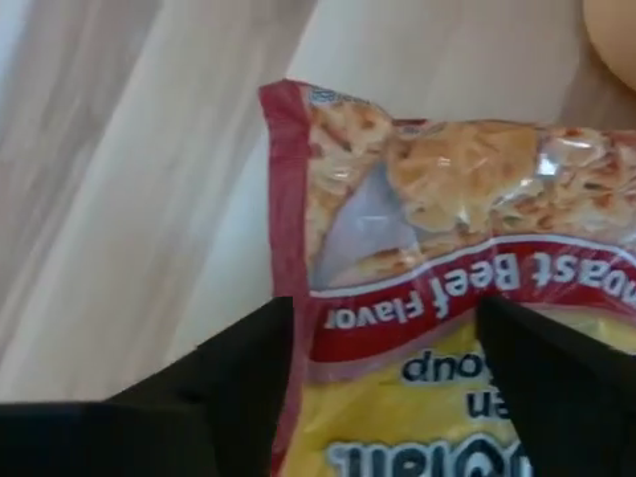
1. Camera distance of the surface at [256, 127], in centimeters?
Around 13.3 centimeters
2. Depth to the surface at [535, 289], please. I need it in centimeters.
Around 9.7 centimeters
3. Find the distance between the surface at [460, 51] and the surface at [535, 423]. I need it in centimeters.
Around 10.8 centimeters
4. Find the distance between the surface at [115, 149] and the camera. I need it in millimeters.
Around 133 millimeters
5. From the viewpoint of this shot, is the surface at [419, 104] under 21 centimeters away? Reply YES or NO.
YES
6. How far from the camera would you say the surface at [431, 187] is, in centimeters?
Around 9.8 centimeters
